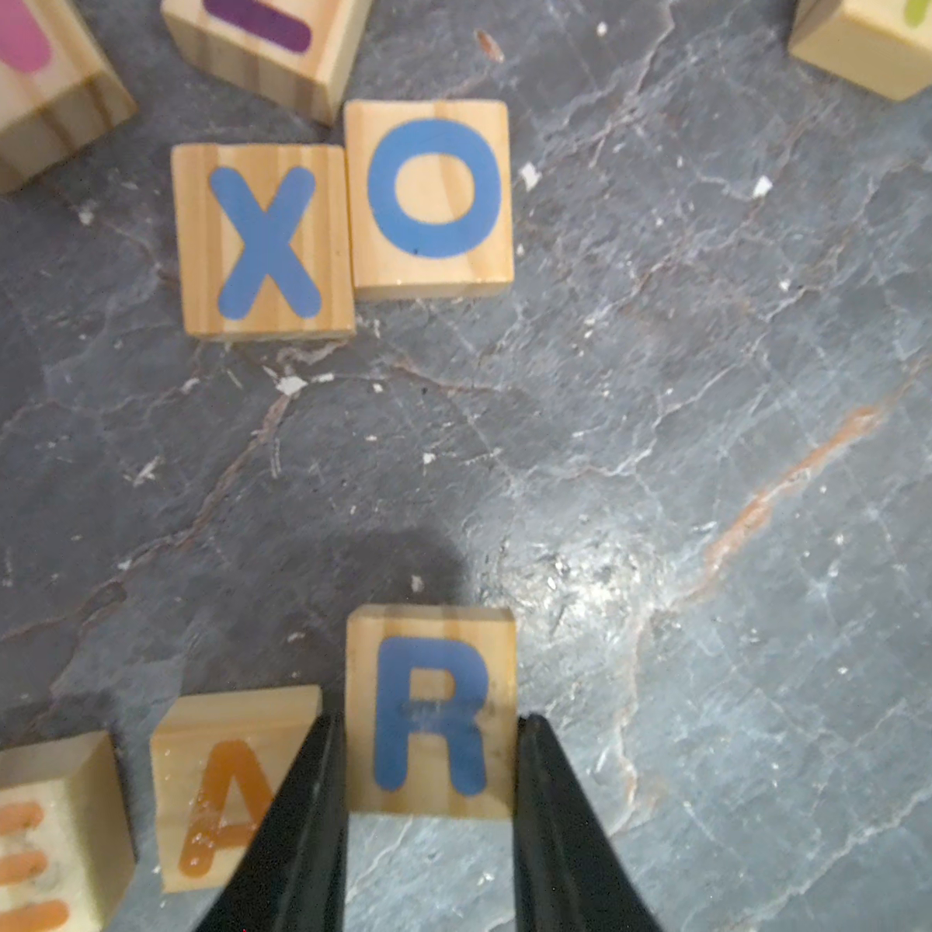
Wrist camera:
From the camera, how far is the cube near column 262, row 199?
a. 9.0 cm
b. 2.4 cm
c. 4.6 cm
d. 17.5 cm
a
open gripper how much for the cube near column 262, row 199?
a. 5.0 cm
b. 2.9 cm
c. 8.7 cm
b
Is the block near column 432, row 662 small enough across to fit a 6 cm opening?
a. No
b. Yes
b
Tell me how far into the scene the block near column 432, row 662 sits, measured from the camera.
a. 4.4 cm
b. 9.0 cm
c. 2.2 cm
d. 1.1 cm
b
